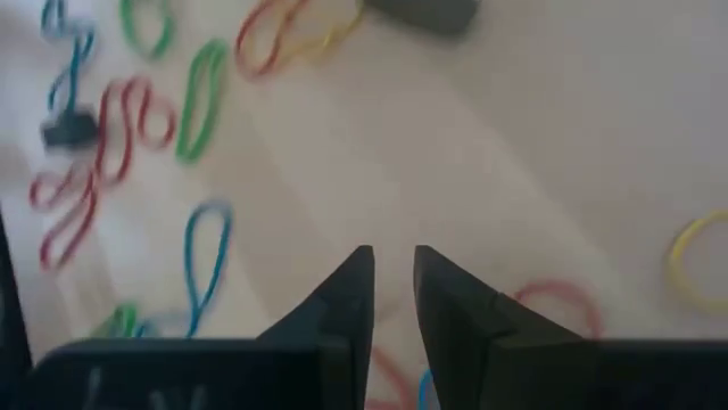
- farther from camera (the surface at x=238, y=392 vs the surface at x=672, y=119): the surface at x=672, y=119
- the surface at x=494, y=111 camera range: 161 mm
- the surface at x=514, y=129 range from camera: 157 mm
